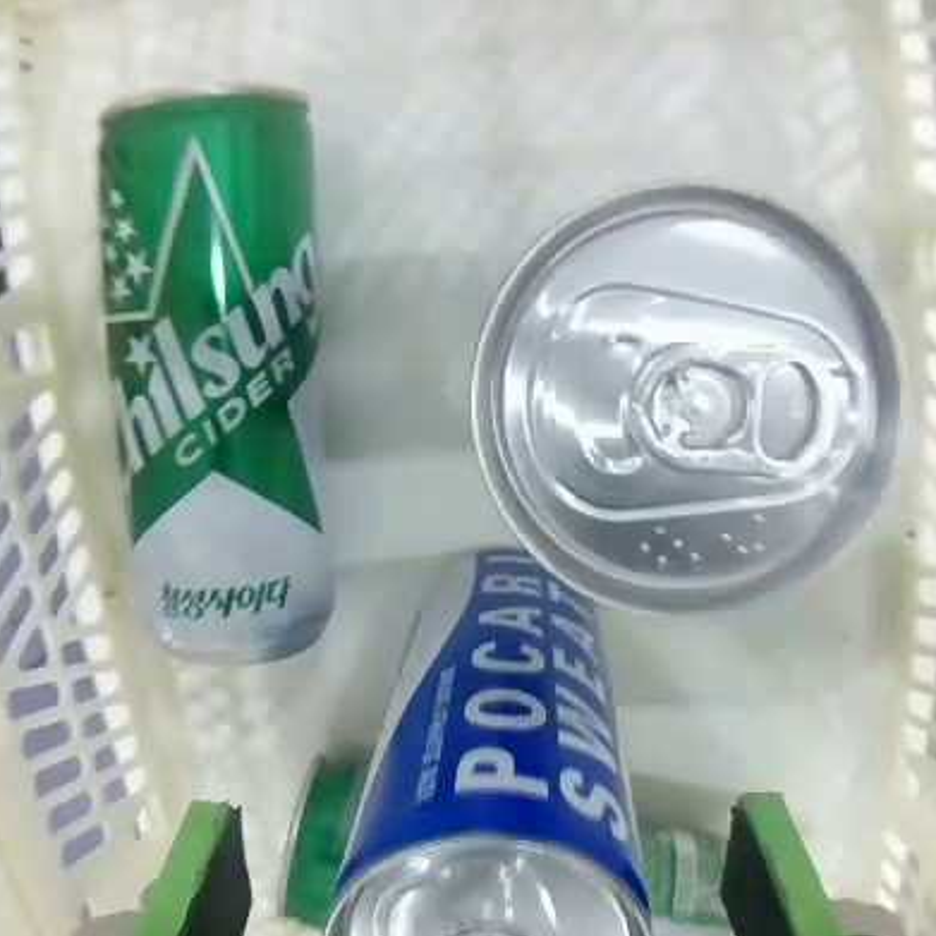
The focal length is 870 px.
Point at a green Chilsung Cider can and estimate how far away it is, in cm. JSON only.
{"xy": [209, 259], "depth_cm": 17.2}
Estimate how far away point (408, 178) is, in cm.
20.6
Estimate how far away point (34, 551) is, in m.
0.206
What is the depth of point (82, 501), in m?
0.231
